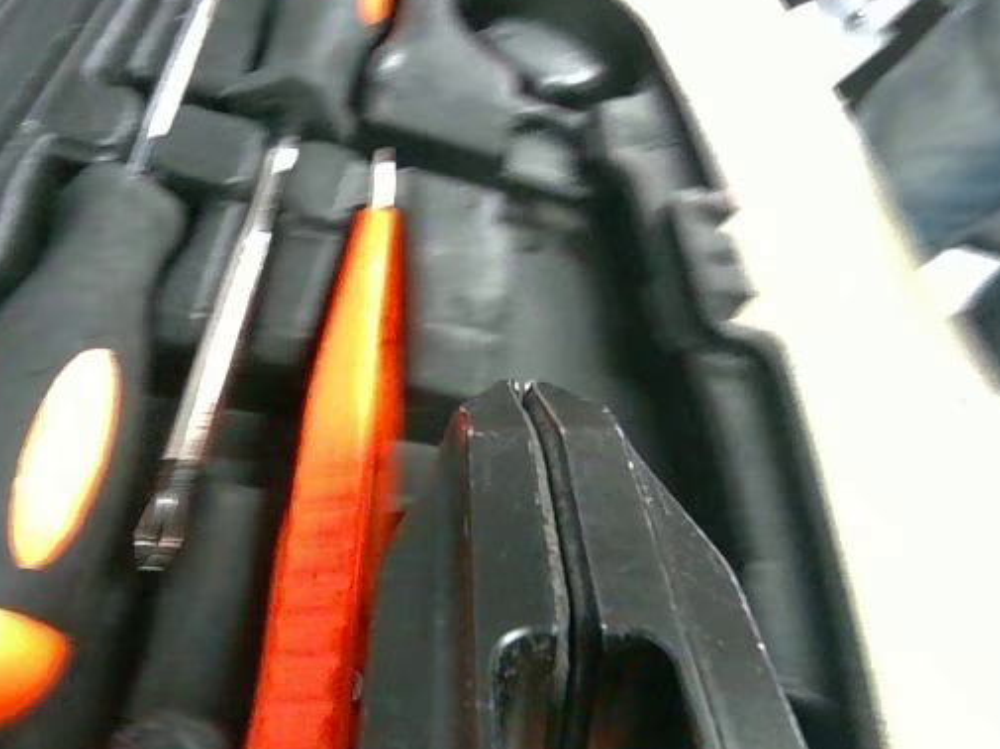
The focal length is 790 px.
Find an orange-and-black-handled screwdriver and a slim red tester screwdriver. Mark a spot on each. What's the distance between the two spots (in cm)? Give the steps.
Orange-and-black-handled screwdriver: pixel (6, 486), depth ≈ 8.6 cm
Slim red tester screwdriver: pixel (329, 486), depth ≈ 10.1 cm
Difference across the image ≈ 3.4 cm
Depth difference = 10.1 - 8.6 = 1.5 cm
Total distance = sqrt(difference across the image^2 + depth difference^2) = sqrt(3.4^2 + 1.5^2) = 3.7 cm
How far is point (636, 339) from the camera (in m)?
0.16
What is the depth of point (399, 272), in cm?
13.6
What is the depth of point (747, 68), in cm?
29.9
